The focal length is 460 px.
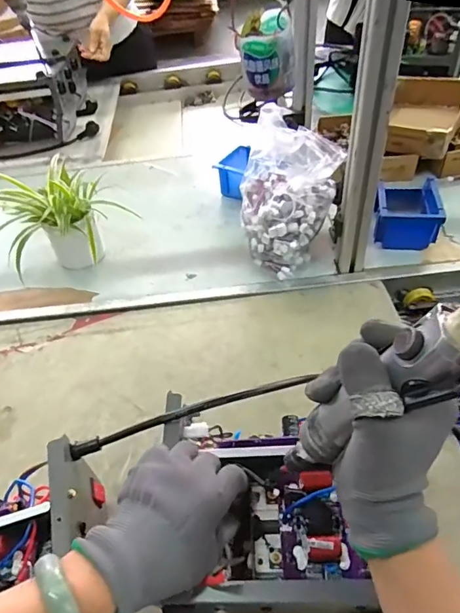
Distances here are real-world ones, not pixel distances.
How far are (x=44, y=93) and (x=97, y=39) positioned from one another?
23.6cm

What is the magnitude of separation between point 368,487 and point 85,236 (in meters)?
0.661

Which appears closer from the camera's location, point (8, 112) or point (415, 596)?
point (415, 596)

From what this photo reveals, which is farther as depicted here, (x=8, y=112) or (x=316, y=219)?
(x=8, y=112)

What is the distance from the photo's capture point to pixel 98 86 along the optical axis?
1.540 metres

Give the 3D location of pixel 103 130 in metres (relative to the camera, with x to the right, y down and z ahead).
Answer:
(-0.353, -0.492, 1.300)

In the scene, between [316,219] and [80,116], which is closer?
[316,219]

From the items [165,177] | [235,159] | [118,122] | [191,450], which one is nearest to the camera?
[191,450]

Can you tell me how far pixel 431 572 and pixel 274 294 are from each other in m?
0.533

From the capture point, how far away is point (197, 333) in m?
0.727

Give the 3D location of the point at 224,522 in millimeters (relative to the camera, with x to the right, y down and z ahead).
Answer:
(-5, 174, 366)

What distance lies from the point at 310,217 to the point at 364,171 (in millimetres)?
109

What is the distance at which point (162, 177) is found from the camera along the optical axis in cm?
109.4

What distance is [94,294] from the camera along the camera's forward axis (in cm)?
80.8

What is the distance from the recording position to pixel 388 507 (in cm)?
28.3

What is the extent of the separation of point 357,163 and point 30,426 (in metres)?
0.584

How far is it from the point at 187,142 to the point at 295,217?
0.766 meters

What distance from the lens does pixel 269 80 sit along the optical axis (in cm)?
52.6

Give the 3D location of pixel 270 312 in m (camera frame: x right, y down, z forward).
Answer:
(0.065, 0.010, 0.743)

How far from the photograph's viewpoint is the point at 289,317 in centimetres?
72.5

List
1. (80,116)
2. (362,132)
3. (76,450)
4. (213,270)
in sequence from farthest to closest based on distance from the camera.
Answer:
(80,116) → (213,270) → (362,132) → (76,450)

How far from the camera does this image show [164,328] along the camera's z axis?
0.739m

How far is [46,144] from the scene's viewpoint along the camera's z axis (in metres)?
1.254
